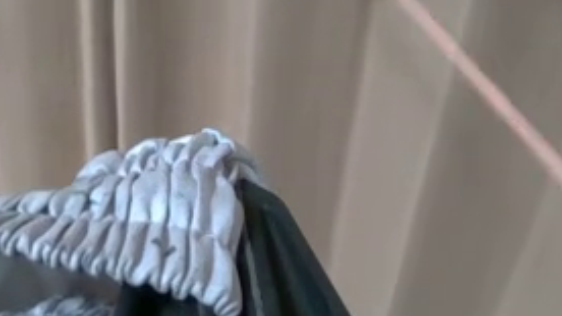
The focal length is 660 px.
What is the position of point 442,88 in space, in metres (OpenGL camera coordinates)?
(0.146, 0.062, -0.655)

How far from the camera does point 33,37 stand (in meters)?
0.811

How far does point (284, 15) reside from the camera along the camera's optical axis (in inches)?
26.73

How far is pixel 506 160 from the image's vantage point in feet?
2.154

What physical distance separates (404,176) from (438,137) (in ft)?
0.183

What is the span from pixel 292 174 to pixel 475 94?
0.683 ft

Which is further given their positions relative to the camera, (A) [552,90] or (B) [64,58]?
(B) [64,58]

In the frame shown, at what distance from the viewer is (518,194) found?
2.180ft

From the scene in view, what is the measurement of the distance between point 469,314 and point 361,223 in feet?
0.494

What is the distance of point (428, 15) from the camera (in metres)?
0.630

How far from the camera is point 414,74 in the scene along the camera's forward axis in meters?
0.658

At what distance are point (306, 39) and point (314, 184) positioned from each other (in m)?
0.157

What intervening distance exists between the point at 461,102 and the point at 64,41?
458 mm

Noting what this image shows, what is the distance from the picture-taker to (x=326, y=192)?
2.425 ft

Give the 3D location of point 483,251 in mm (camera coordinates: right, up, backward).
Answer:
(201, -97, -704)

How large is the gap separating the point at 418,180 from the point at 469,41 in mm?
147

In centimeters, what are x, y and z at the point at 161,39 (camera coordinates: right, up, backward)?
(-13.4, 13.1, -73.7)

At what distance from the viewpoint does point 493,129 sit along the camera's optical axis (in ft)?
2.134

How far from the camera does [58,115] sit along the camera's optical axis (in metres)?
0.845

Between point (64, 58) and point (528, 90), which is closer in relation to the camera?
point (528, 90)
